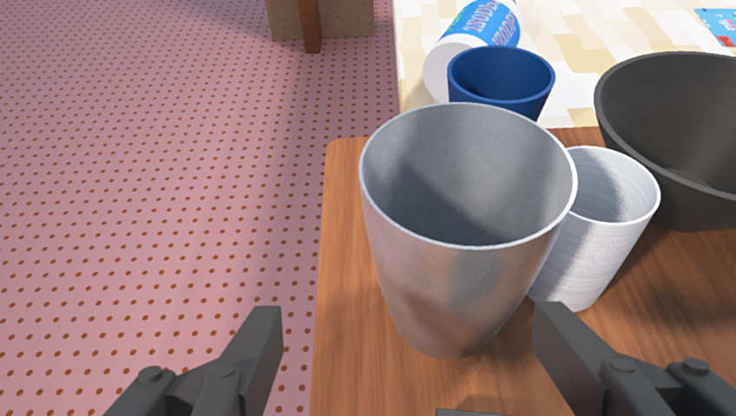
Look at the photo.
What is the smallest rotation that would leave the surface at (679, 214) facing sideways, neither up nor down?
32 degrees.
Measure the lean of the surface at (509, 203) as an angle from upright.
6 degrees.
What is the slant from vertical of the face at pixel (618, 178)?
1 degree.
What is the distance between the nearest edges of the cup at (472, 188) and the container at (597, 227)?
5 mm.
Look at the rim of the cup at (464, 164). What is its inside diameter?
89 mm.
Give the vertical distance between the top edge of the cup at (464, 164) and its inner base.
118 mm.
